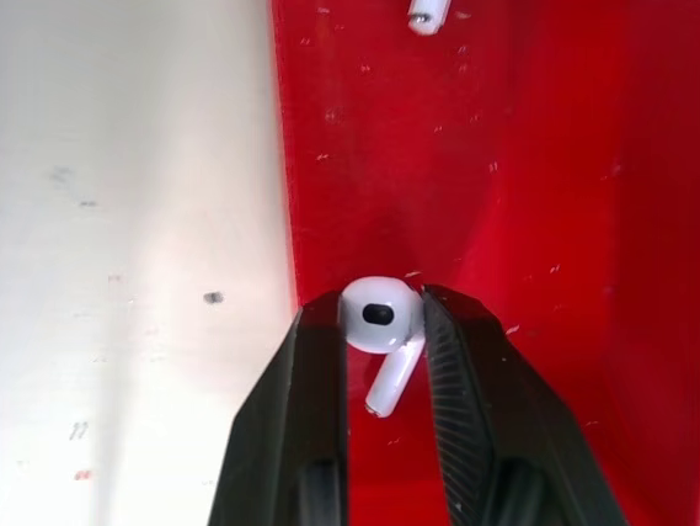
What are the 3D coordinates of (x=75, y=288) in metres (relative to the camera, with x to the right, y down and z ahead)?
(-0.072, 0.007, 0.129)

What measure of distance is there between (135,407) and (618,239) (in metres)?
0.140

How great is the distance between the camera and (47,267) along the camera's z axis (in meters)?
0.127

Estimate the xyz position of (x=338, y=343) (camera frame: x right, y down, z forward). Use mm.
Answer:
(-2, 12, 75)

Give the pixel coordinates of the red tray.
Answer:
[523, 214]

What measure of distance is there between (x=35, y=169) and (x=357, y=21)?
8.7 cm

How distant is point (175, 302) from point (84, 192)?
0.118 feet

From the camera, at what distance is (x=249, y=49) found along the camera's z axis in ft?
0.388

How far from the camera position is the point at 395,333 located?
0.324 feet

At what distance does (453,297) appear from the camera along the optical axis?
0.298ft

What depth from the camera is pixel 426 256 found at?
127mm

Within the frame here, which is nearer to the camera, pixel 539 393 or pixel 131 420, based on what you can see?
pixel 539 393

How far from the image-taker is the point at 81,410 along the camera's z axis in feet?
0.446

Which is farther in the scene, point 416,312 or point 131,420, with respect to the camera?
point 131,420

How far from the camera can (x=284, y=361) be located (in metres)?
0.074

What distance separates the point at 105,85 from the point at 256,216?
0.048 m

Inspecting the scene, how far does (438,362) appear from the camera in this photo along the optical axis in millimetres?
87
